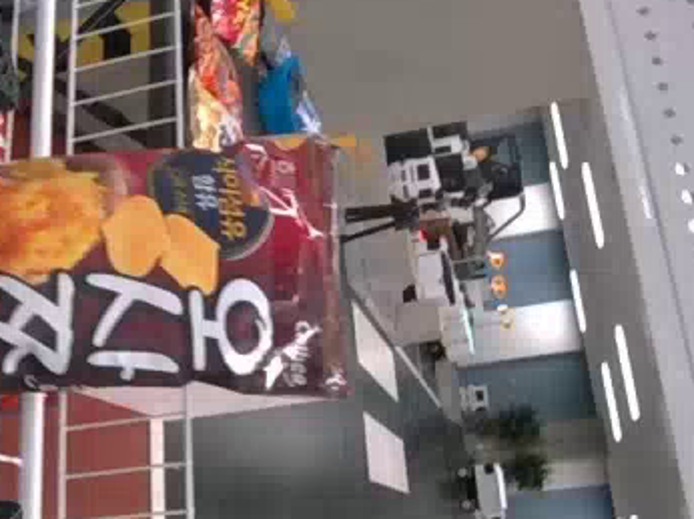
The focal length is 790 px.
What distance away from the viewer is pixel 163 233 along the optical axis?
0.391 metres

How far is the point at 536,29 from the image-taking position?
2.190 m

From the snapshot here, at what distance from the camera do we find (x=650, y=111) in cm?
42.2

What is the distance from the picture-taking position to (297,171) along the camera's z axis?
457 mm

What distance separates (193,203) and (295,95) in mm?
1462

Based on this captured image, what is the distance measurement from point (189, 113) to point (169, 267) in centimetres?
86.8

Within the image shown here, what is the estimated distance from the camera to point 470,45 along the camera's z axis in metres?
2.233

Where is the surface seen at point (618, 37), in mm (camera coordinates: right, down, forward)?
(148, -122, 440)

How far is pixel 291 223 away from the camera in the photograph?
0.437 metres

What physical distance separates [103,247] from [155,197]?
0.128 feet

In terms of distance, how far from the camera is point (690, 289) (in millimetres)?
387

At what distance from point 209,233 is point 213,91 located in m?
0.950

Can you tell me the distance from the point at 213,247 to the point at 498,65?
6.710 feet

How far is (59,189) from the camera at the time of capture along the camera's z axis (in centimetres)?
37.3

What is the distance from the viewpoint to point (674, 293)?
1.272 feet

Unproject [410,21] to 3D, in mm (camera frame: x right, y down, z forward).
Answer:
(168, -639, 2157)

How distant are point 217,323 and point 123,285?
5.1cm

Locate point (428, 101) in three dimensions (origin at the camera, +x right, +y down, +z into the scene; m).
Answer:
(0.246, -0.480, 2.438)
